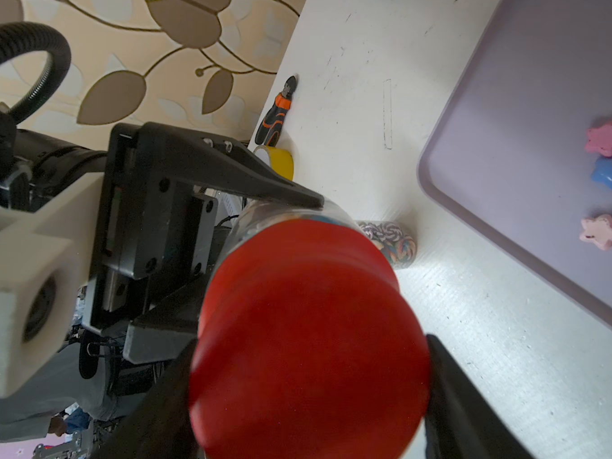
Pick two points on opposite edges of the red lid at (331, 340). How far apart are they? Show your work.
Actual size ~ 5.9 cm
Edges: (198, 340), (425, 340)
Size in the image = 425 - 198 = 227 px
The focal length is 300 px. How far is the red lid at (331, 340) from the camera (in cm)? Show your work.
Distance from the camera = focal length * actual size / size in the image = 300 * 5.9 / 227 = 7.8 cm
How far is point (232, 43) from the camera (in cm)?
64.1
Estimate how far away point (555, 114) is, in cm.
25.2
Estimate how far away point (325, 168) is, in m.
0.484
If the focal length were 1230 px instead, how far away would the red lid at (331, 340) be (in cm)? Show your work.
Distance from the camera = focal length * actual size / size in the image = 1230 * 5.9 / 227 = 32.0 cm
